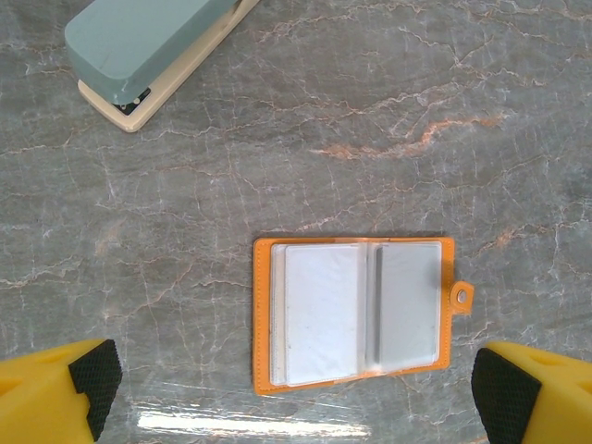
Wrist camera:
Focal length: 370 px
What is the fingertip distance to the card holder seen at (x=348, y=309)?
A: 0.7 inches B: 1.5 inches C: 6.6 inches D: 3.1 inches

C

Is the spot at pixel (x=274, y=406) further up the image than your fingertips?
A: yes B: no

B

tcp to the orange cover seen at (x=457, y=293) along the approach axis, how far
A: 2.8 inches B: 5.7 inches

B

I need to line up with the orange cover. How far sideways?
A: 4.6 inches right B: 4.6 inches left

A

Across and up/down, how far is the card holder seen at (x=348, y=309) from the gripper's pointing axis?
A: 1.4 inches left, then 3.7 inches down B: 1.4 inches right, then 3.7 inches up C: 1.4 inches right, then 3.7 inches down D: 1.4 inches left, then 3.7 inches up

C

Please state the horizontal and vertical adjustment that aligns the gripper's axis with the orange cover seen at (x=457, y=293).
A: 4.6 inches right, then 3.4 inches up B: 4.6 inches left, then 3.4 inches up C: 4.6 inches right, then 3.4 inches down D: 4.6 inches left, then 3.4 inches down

C

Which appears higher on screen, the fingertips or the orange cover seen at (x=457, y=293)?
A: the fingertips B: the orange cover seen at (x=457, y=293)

B

